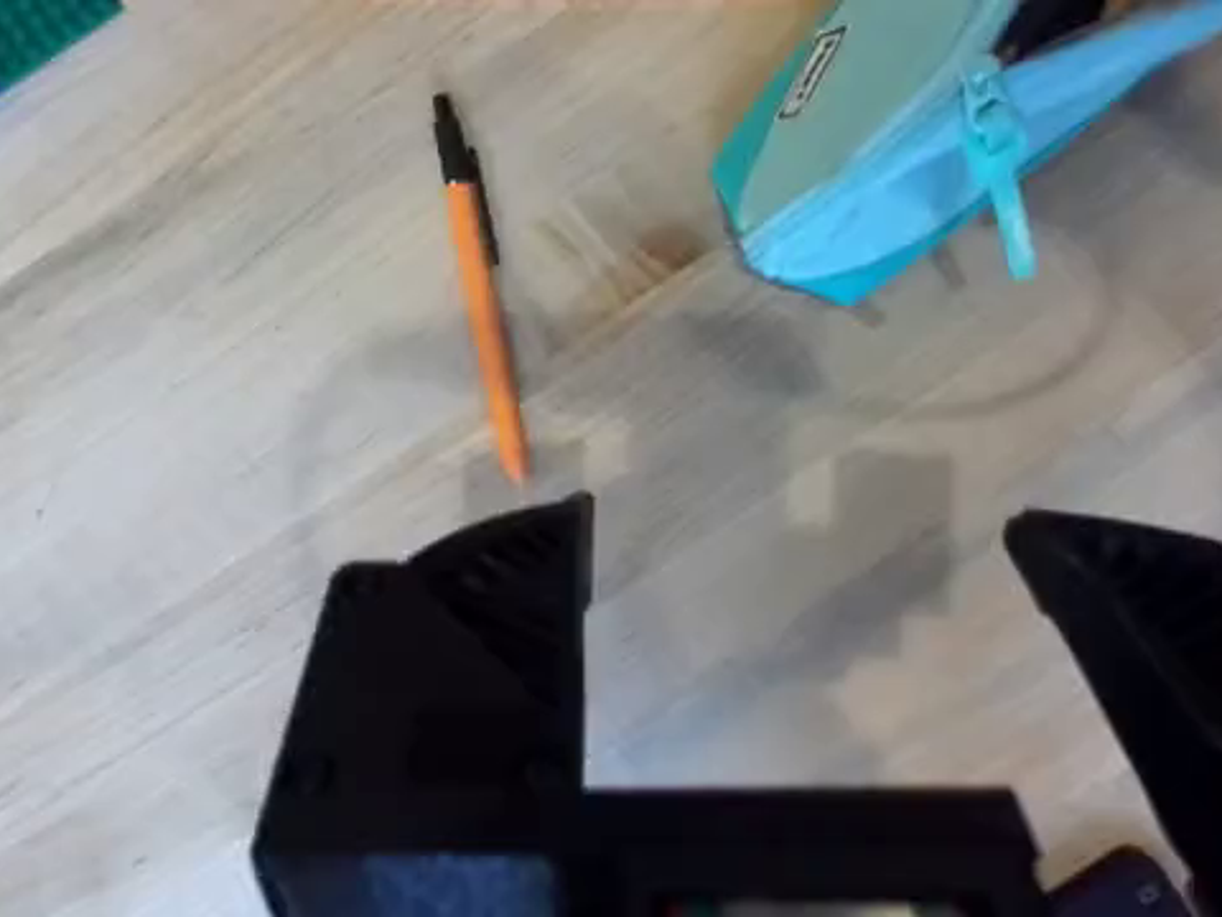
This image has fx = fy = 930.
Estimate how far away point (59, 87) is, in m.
0.351
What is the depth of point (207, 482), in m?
0.357
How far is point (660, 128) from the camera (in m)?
0.355
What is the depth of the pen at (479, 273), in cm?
34.8
